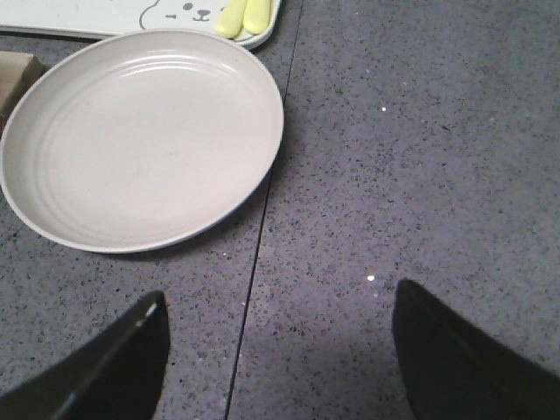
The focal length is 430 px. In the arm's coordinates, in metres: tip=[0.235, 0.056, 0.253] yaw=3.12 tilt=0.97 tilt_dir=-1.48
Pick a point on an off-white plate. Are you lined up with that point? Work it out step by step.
Off-white plate: at (149, 135)
Where the gripper would land if it went straight down: (327, 402)
Gap right in the picture ≈ -0.120 m
Gap up in the picture ≈ 0.191 m
Picture right, in the arm's axes = (cos(yaw), sin(yaw)) = (cos(3.12), sin(3.12)) = (-1.000, 0.022)
Picture up, in the arm's axes = (-sin(yaw), cos(yaw)) = (-0.022, -1.000)
Move = gap right · picture right + gap up · picture up = -0.120 · (-1.000, 0.022) + 0.191 · (-0.022, -1.000) = (0.116, -0.194) m
Goal = tip + move = (0.235, 0.056) + (0.116, -0.194) = (0.351, -0.138) m
Distance to move = √(0.116² + (-0.194)²) = 0.226 m
Lined up (within 0.02 m)? 0.226 ≥ 0.02, so no
